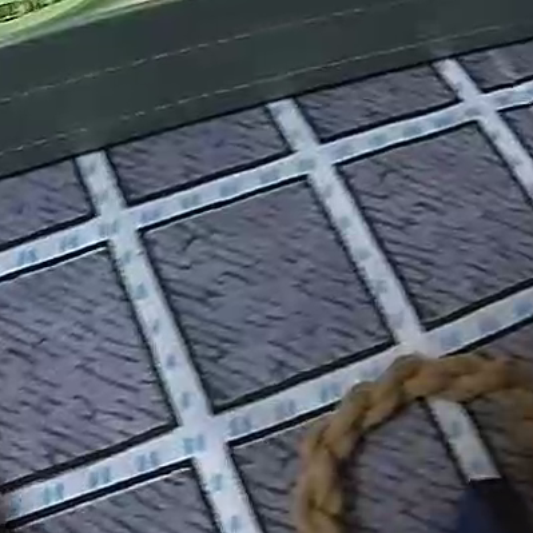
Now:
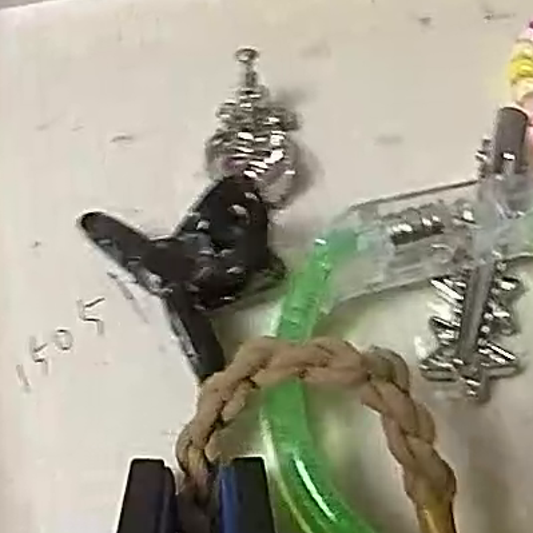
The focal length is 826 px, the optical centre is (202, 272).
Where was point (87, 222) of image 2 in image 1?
out of view
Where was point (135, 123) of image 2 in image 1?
out of view
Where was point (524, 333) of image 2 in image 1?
out of view
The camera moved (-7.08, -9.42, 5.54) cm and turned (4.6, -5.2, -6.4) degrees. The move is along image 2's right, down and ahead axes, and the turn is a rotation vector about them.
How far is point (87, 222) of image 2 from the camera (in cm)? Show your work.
Match in image 1: out of view, so can't triangulate
Depth ≈ 14.9 cm
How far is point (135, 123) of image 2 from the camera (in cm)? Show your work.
Match in image 1: out of view, so can't triangulate
Depth ≈ 17.9 cm
